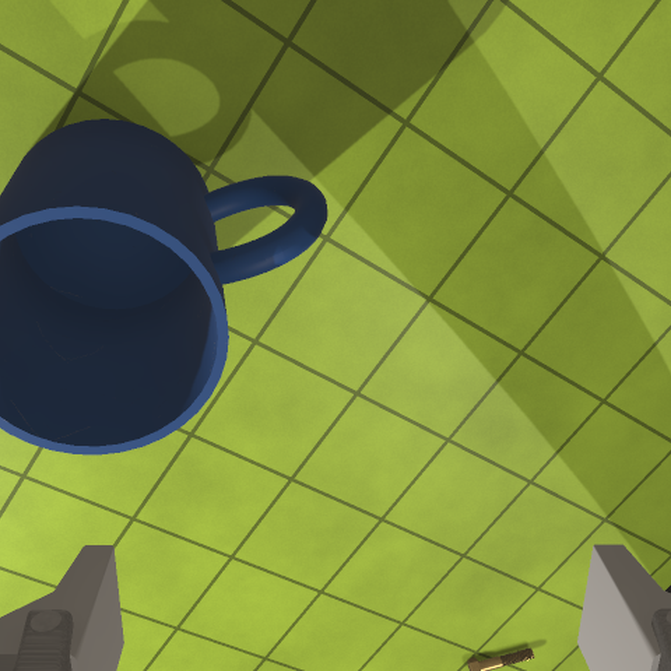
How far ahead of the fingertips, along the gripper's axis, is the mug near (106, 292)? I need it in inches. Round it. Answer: 7 inches
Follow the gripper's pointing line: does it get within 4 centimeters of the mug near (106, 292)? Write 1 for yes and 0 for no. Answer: 0
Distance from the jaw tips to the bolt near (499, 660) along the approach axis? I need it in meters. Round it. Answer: 0.22 meters
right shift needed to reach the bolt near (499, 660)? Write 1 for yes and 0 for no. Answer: 1
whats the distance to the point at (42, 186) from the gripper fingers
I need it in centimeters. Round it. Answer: 13 centimeters
